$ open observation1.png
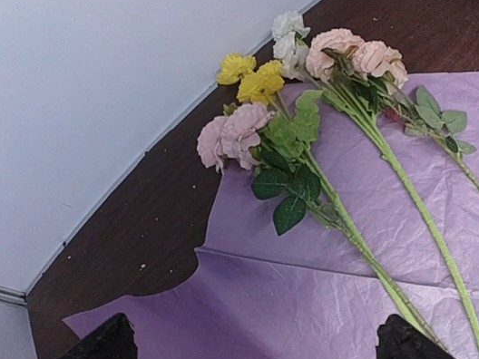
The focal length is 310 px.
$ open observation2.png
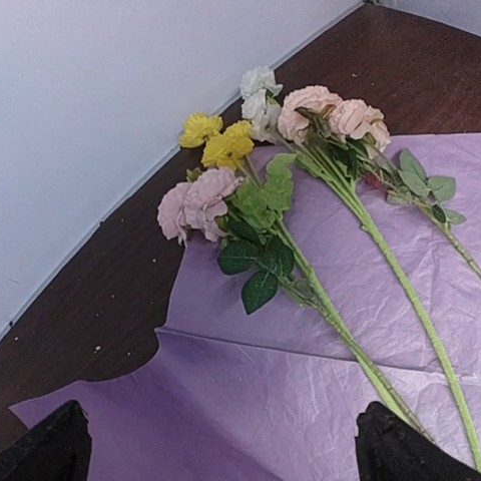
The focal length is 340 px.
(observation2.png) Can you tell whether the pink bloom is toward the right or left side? right
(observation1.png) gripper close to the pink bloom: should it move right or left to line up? right
